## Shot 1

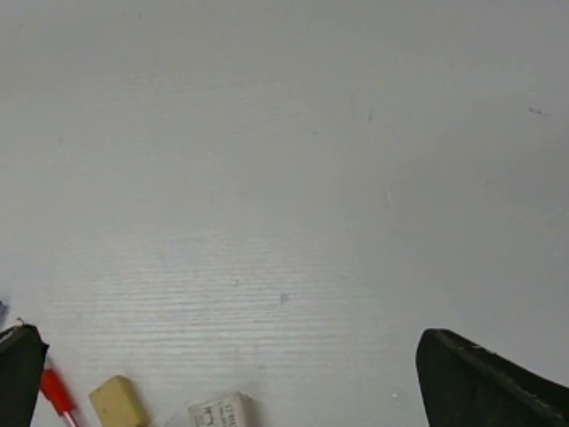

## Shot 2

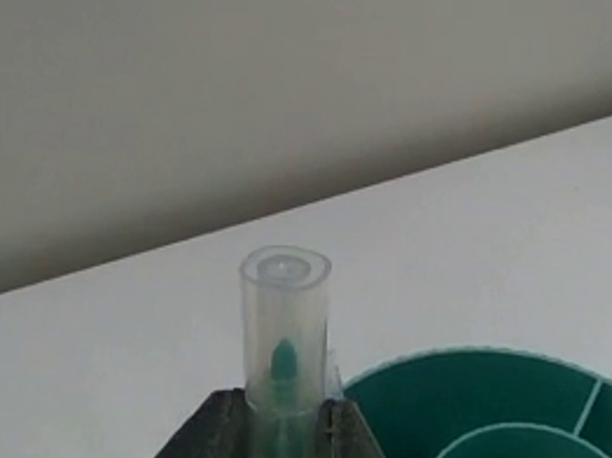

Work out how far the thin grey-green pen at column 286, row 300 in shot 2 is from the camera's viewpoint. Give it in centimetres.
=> ~13.7 centimeters
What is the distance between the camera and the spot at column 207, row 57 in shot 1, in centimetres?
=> ~42.7 centimeters
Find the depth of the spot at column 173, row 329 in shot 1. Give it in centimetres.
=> ~36.5 centimeters
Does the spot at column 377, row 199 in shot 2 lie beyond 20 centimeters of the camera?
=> yes
